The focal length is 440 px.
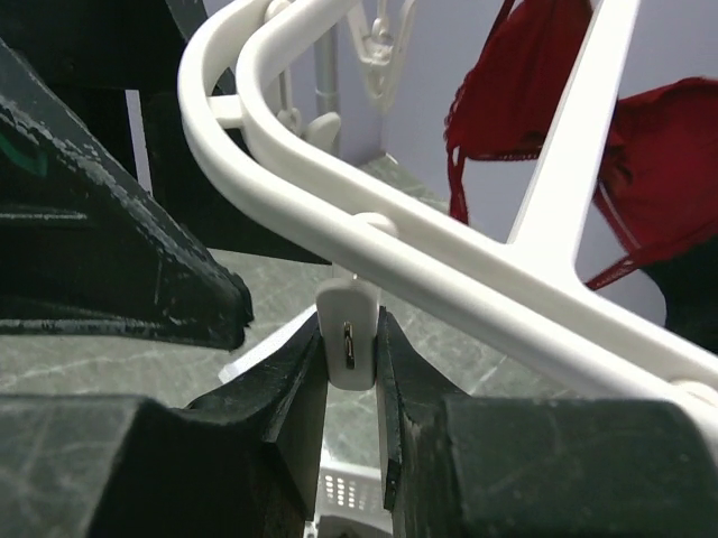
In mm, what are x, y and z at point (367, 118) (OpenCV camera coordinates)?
(-1, -286, 845)

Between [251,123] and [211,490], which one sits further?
[251,123]

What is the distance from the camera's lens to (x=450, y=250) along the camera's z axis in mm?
90

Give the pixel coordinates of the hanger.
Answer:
[471, 269]

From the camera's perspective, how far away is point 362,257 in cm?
8.4

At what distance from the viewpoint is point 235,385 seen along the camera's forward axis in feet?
0.261

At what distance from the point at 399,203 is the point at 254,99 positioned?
3.9cm

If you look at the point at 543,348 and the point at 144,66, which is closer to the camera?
the point at 543,348

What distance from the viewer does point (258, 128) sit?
91 mm

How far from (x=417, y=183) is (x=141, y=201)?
0.770 metres

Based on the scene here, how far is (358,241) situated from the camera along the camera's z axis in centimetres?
8.3

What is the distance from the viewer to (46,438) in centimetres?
3.2

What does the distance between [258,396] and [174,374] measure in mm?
550

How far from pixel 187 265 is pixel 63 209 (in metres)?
0.028

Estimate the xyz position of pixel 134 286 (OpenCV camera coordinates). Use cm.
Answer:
(-5.1, 0.4, 9.6)

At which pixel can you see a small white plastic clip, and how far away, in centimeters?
(351, 331), 11.8 centimeters

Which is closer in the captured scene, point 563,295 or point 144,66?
point 563,295

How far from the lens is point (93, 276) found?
9.6 centimetres

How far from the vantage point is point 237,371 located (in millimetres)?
540
